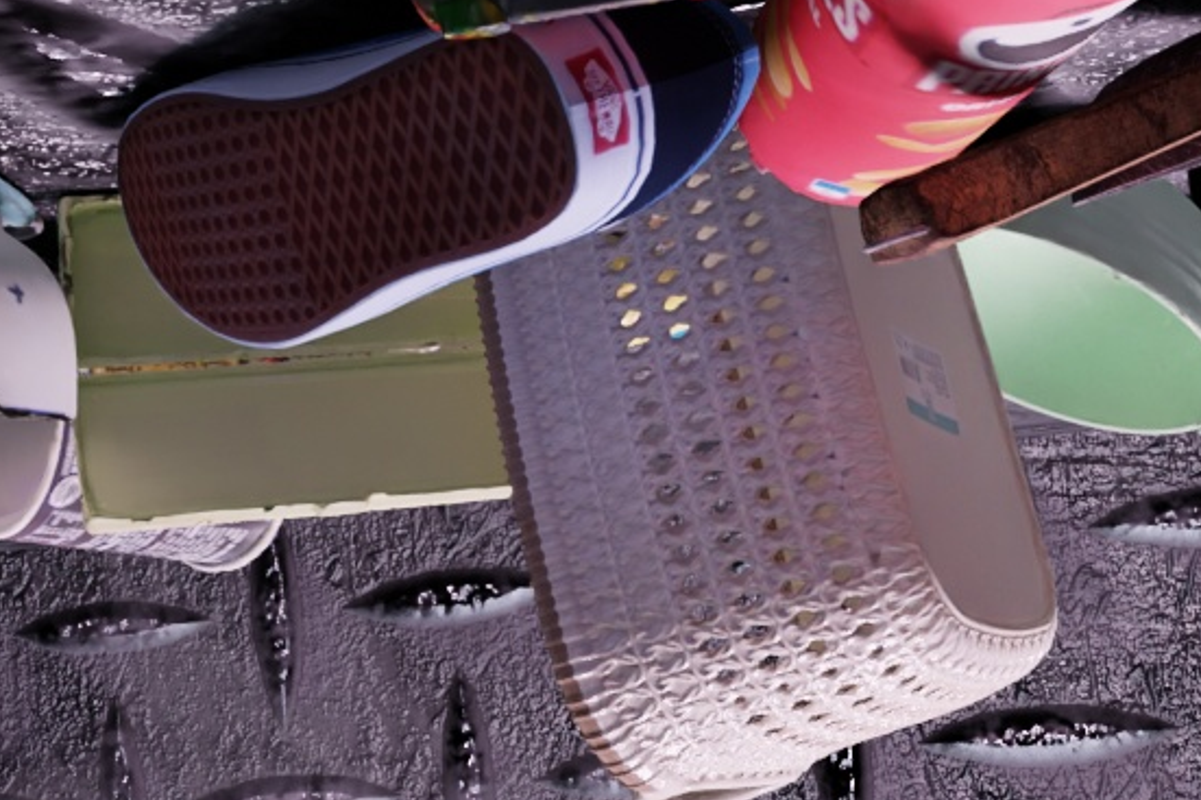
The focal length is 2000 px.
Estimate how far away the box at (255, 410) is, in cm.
76.1
